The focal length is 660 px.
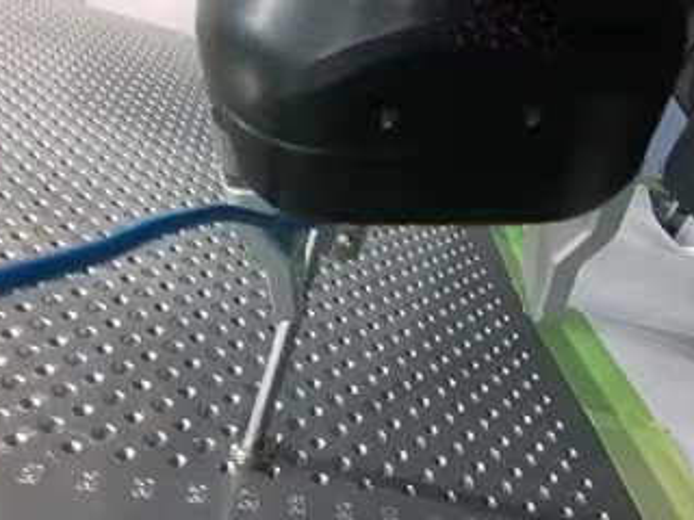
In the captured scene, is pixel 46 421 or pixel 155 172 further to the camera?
pixel 155 172

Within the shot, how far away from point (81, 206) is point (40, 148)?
0.08 m

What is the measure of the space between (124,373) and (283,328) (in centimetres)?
9.7

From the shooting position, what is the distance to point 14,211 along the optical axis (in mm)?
382

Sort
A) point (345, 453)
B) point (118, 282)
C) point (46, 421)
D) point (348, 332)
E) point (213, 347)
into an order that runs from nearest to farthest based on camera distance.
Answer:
point (46, 421) < point (345, 453) < point (213, 347) < point (118, 282) < point (348, 332)

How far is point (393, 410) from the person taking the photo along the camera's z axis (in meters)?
0.33

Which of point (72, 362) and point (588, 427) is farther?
point (588, 427)

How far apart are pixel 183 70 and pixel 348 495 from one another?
52.6 cm

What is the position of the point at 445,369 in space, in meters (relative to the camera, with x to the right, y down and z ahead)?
(0.056, 0.063, 0.374)

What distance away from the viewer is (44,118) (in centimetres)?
49.4

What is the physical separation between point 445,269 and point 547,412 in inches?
5.69

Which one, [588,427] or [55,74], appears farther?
[55,74]

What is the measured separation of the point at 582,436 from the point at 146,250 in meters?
0.27

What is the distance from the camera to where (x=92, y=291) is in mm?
341

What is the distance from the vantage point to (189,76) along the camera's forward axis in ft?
2.20

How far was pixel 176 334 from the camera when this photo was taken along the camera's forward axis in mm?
331

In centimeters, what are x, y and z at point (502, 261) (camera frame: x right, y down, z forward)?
(12.4, 0.1, 52.3)

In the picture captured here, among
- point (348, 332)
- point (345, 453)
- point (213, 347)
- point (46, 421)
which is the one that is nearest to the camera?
point (46, 421)

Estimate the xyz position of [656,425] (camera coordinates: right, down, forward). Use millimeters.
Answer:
(185, 99, 388)

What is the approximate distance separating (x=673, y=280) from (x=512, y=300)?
0.865ft

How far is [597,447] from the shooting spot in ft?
1.16

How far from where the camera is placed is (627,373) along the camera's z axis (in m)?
0.43

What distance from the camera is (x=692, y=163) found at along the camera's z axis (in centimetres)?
85.5
